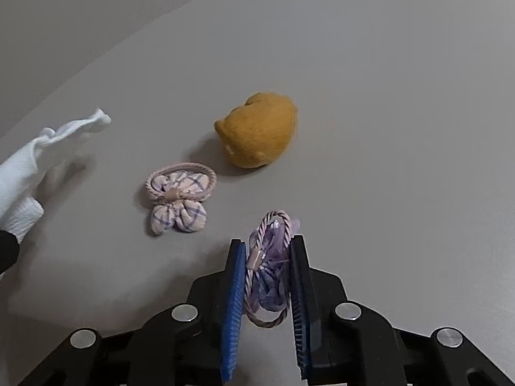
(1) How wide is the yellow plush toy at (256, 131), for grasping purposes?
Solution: My estimate is 4.5 cm.
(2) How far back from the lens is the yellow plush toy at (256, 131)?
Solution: Maybe 16.5 cm.
